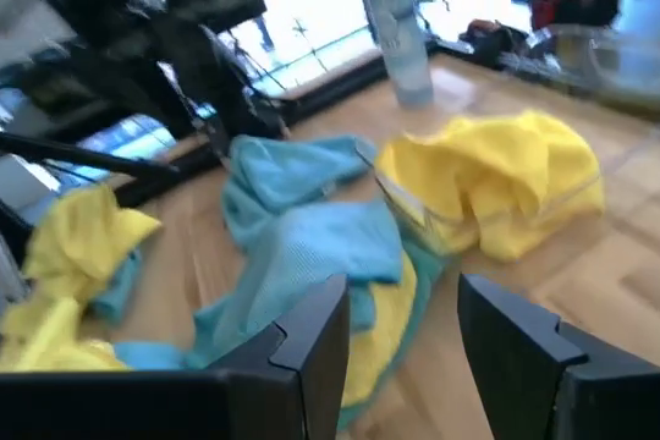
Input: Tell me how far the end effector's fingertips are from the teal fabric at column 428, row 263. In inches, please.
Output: 8 in.
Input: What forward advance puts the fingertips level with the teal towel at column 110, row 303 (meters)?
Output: 0.27 m.
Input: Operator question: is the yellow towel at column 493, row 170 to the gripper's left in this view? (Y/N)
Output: N.
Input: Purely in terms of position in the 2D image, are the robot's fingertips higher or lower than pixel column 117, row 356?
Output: Higher.
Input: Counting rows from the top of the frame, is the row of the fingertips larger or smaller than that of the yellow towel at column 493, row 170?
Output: Larger.
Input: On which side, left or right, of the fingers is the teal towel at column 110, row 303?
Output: Left.
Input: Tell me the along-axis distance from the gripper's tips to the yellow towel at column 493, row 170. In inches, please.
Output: 9 in.
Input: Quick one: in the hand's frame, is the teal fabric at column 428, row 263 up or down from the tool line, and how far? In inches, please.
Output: 3 in down.
